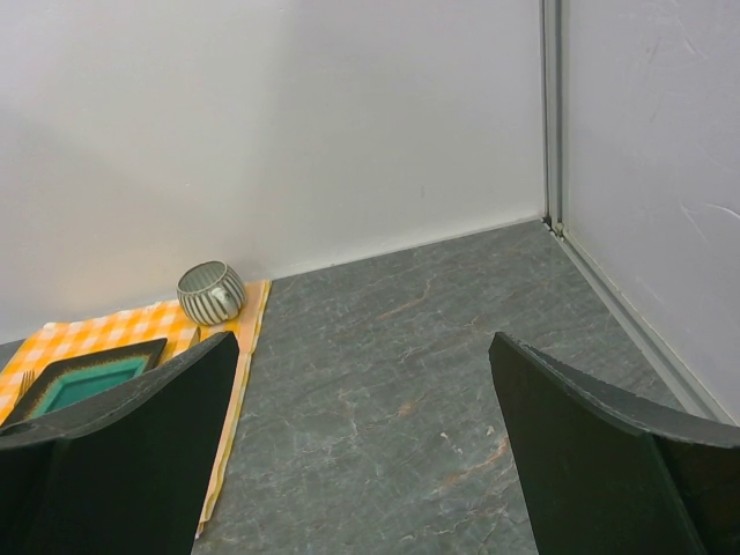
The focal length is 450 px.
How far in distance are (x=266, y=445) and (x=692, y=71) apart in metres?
0.564

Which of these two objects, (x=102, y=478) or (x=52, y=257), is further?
(x=52, y=257)

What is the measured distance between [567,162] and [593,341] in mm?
318

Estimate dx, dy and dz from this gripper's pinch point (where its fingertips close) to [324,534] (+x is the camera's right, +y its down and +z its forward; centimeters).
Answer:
(-3.9, 21.6, 26.7)

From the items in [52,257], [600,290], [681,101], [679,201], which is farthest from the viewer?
[52,257]

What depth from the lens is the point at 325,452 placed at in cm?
48.9

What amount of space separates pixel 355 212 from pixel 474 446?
0.446 m

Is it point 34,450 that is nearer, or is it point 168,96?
point 34,450

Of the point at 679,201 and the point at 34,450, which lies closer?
the point at 34,450

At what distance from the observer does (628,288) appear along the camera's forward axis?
1.912 ft

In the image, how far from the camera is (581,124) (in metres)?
0.632

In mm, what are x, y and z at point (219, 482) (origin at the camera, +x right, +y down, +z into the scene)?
(-161, 221, 486)

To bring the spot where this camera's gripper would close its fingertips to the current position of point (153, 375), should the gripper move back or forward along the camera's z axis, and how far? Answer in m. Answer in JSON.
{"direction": "back", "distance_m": 0.044}

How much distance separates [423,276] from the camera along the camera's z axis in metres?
0.703

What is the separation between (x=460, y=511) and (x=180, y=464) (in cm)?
36.4

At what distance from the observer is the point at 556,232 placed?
2.448ft

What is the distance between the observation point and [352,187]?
29.45 inches

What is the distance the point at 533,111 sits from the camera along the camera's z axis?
69.4cm

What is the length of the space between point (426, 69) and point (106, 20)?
0.438 m

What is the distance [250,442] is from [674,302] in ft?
1.657

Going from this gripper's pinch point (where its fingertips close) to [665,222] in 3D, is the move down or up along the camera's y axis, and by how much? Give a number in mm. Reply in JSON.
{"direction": "up", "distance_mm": 81}

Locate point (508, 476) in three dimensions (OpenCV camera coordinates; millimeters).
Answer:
(130, 185, 419)

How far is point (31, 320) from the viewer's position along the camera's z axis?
862mm

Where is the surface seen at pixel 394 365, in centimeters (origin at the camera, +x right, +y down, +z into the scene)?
(3.4, 10.9, 56.7)

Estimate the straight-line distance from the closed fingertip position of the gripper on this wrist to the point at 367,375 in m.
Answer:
0.428

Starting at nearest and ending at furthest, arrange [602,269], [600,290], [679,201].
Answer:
[679,201] < [600,290] < [602,269]

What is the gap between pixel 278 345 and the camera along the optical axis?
65.4 cm
